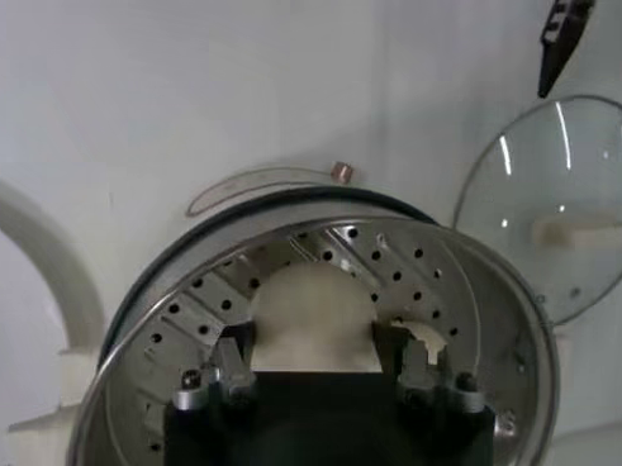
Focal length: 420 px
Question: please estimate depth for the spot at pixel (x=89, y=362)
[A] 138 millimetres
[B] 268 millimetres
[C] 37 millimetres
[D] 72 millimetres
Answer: B

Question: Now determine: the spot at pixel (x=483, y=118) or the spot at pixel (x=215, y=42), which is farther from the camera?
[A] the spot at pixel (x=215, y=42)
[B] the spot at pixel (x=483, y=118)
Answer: B

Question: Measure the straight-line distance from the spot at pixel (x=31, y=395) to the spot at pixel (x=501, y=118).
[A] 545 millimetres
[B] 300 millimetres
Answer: A

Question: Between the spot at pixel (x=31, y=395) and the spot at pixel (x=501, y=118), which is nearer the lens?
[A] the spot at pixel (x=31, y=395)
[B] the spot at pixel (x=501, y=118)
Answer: A

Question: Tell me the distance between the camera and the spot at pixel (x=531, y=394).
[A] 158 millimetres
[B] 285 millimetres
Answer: B

